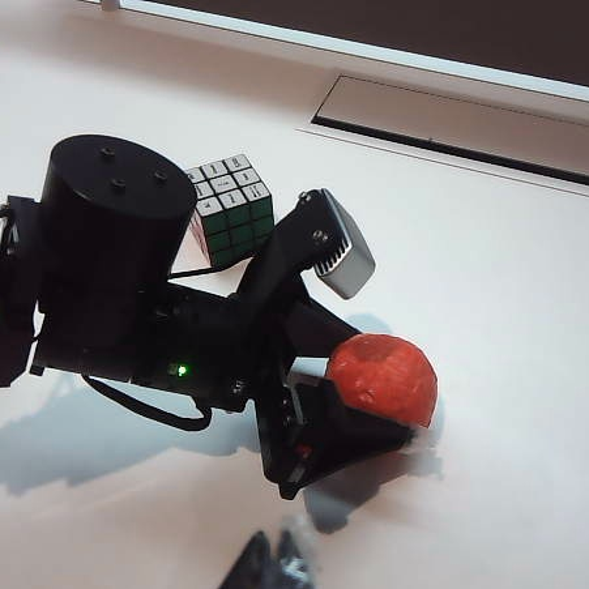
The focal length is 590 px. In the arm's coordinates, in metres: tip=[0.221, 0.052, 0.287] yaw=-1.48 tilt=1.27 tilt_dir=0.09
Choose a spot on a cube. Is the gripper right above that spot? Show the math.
Cube: at (233, 221)
Where the gripper would land: below the picture
Error right in the picture ≈ -0.071 m
Error up in the picture ≈ 0.311 m
Picture right, in the arm's axes = (cos(yaw), sin(yaw)) = (cos(-1.48), sin(-1.48)) = (0.091, -0.996)
Picture up, in the arm's axes = (-sin(yaw), cos(yaw)) = (0.996, 0.091)
Move = error right · picture right + error up · picture up = -0.071 · (0.091, -0.996) + 0.311 · (0.996, 0.091) = (0.303, 0.099) m
Target = tip + move = (0.221, 0.052) + (0.303, 0.099) = (0.524, 0.151) m
Distance to move = √(0.303² + 0.099²) = 0.319 m
Lined up (within 0.02 m)? 0.319 ≥ 0.02, so no
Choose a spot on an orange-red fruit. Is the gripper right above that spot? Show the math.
Orange-red fruit: at (383, 375)
Where the gripper would land: below the picture
Error right in the picture ≈ 0.036 m
Error up in the picture ≈ 0.158 m
Picture right, in the arm's axes = (cos(yaw), sin(yaw)) = (cos(-1.48), sin(-1.48)) = (0.091, -0.996)
Picture up, in the arm's axes = (-sin(yaw), cos(yaw)) = (0.996, 0.091)
Move = error right · picture right + error up · picture up = 0.036 · (0.091, -0.996) + 0.158 · (0.996, 0.091) = (0.161, -0.021) m
Target = tip + move = (0.221, 0.052) + (0.161, -0.021) = (0.382, 0.031) m
Distance to move = √(0.161² + (-0.021)²) = 0.162 m
Lined up (within 0.02 m)? 0.162 ≥ 0.02, so no
